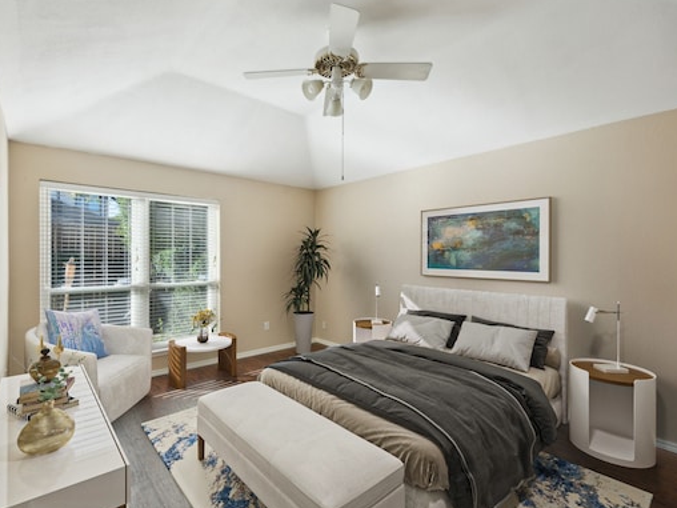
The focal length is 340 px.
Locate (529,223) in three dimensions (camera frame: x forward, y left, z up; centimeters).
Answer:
(353, -184, 29)

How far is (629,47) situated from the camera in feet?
8.07

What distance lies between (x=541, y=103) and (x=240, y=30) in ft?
8.16

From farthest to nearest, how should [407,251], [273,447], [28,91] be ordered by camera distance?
[407,251]
[28,91]
[273,447]

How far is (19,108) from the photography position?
2.56 m

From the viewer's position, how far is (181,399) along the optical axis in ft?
11.0

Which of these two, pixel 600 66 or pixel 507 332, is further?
pixel 507 332

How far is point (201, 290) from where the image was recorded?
4.52m

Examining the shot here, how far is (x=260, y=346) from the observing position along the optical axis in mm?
5017

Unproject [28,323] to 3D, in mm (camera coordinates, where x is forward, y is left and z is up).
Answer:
(3116, 3078, -688)

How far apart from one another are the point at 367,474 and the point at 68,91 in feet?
11.0

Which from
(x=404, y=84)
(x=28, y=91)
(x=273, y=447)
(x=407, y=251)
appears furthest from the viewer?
(x=407, y=251)

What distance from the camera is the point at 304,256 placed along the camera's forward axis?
17.0 ft

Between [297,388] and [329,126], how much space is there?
298 centimetres

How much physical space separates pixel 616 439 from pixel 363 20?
3669 mm

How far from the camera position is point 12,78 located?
6.95 feet

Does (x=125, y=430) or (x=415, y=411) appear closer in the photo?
(x=415, y=411)

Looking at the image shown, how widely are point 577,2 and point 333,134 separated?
2518 millimetres

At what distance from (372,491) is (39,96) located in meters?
3.47

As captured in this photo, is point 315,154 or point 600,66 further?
point 315,154

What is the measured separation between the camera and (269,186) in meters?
5.20

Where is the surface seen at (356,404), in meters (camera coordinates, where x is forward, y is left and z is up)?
(2.19, -0.10, -0.98)

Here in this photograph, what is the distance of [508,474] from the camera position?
195 centimetres
